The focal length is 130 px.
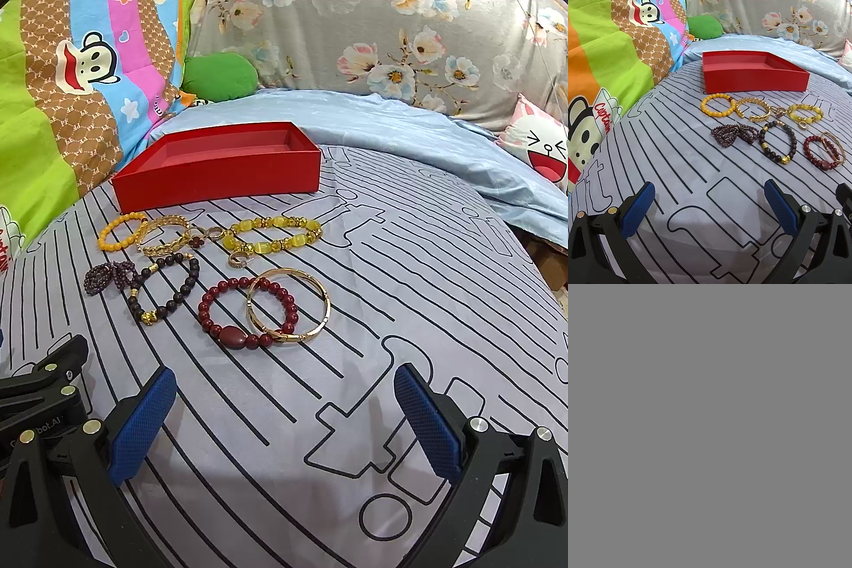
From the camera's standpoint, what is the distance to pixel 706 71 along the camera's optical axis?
219 mm

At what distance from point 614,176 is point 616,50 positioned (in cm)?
30.5

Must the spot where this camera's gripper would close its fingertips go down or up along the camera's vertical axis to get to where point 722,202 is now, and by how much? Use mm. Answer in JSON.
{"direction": "down", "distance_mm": 23}

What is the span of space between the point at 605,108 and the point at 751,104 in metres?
0.302

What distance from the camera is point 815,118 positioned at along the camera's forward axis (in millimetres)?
182

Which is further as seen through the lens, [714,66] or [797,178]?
[714,66]

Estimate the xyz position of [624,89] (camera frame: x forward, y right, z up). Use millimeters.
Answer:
(257, -205, 125)

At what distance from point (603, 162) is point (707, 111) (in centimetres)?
18.8

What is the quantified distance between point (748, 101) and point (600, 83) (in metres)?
0.328

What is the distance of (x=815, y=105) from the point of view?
0.216 meters

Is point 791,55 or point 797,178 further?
point 791,55

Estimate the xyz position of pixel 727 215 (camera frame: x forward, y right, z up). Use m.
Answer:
(0.110, 0.016, -0.067)

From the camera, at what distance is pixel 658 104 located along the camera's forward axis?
248mm

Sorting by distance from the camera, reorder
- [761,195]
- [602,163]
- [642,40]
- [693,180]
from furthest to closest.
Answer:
[642,40], [602,163], [693,180], [761,195]

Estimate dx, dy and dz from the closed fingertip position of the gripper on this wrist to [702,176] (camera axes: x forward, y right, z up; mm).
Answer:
(10, -6, -2)

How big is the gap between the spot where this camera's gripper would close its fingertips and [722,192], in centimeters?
2.1

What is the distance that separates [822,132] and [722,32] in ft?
3.924

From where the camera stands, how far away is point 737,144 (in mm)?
168

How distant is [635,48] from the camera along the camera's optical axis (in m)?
0.269

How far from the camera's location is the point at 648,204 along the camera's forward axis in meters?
0.099

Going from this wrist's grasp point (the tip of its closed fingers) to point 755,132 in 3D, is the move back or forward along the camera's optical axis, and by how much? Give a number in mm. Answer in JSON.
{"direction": "forward", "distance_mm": 36}

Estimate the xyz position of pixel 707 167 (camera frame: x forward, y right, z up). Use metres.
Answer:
(0.148, -0.003, -0.029)

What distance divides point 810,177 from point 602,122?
0.367 m

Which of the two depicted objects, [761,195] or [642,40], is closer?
[761,195]

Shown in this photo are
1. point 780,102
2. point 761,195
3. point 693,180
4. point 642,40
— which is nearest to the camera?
point 761,195

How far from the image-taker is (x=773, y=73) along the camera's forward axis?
0.220 meters

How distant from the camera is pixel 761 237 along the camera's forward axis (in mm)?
90
